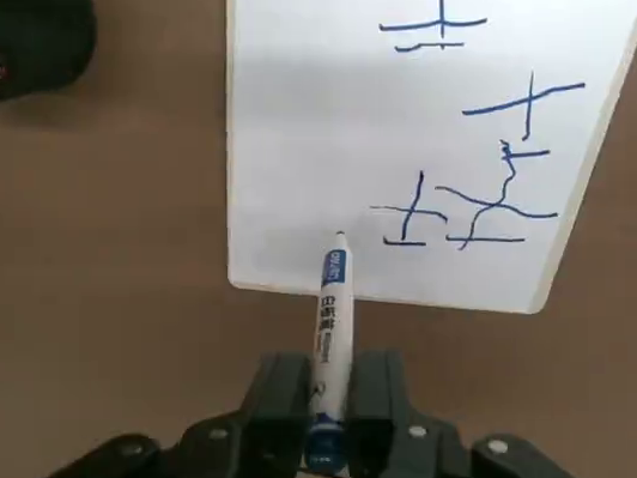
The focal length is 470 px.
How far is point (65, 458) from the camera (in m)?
0.396
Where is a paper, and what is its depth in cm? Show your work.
Location: (424, 86)
Opposite edges: (229, 126), (606, 126)
Span in pixels = 606 - 229 = 377 px
Real span ~ 22.0 cm
Depth = focal length * real span / span in pixels = 470 * 22.0 / 377 = 27.4 cm
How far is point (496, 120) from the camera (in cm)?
26.8
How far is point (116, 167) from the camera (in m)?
0.279
